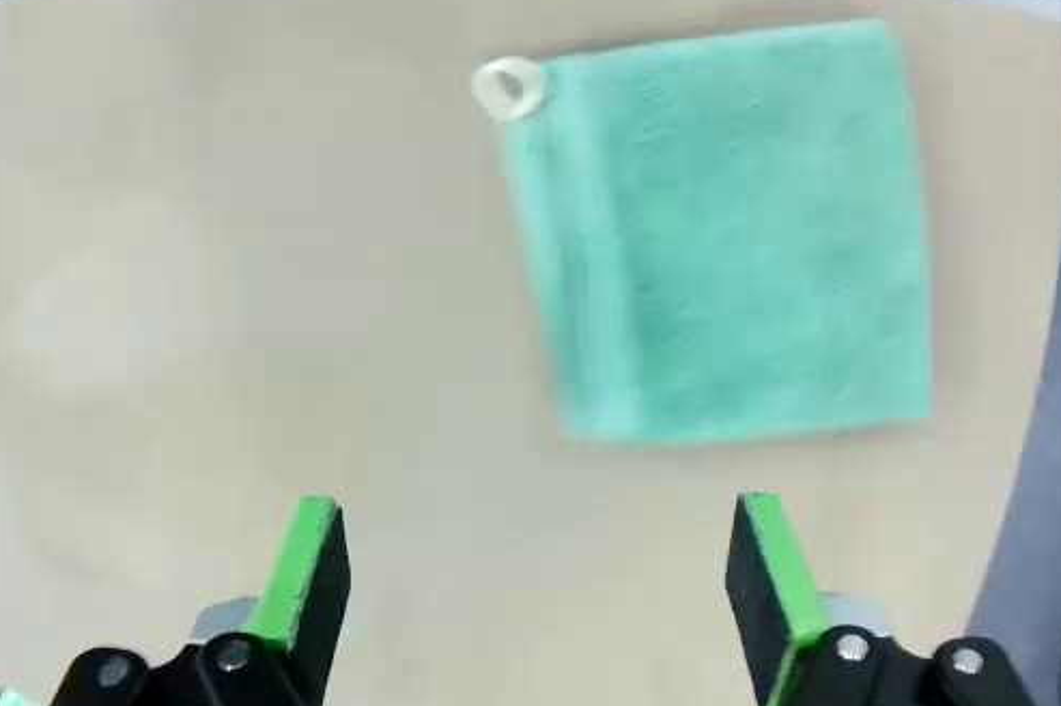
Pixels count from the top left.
(1) Would the claim that the mint green towel at (717, 190) is smaller than the white loop tag at (508, 87) be incorrect for the real objects?
Solution: Yes
(2) Would a negative result for the width of the mint green towel at (717, 190) minus the width of the white loop tag at (508, 87) indicate a calculation mistake?
Solution: Yes
